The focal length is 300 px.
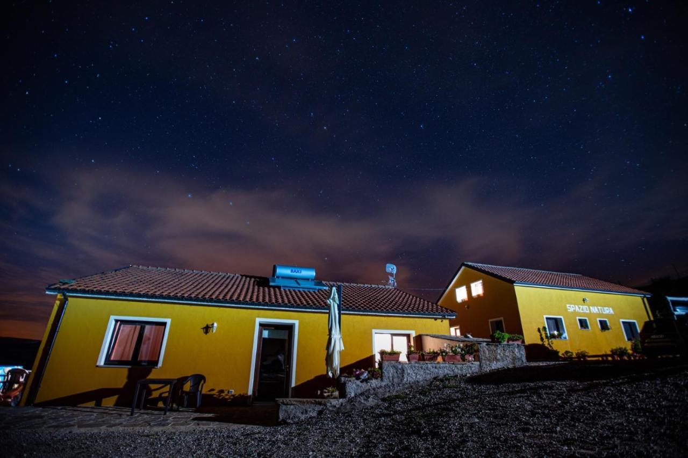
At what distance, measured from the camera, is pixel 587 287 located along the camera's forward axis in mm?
21047

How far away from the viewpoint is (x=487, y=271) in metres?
21.9

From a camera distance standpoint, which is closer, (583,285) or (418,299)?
(418,299)

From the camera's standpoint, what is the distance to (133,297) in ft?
37.5

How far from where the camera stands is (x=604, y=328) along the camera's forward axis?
65.5 ft

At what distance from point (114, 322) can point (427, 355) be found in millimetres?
11594

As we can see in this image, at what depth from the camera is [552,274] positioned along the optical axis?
24.8 m

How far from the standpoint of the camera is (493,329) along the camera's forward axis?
20469mm

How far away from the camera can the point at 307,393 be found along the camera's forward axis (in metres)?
12.2

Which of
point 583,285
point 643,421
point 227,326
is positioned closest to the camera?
point 643,421

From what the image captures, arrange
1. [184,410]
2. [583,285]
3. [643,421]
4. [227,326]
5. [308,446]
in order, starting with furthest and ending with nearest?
[583,285] → [227,326] → [184,410] → [308,446] → [643,421]

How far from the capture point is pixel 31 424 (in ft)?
23.7

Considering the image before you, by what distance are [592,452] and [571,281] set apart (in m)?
23.2

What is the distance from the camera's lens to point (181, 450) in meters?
5.92

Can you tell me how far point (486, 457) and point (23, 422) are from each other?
34.1 feet

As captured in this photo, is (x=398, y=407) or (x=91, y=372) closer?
(x=398, y=407)

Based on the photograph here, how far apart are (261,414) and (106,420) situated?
13.3ft

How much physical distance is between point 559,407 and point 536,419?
2.46 feet

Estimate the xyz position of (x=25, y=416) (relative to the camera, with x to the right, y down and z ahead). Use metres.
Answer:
(-8.42, 4.98, 8.04)

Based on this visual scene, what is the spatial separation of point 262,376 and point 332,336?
9692 mm

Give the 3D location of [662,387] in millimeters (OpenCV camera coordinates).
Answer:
(5930, 2953, 5660)

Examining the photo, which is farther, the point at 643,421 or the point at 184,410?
the point at 184,410

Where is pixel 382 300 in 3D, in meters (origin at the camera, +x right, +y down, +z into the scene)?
(1.98, 3.71, 15.67)
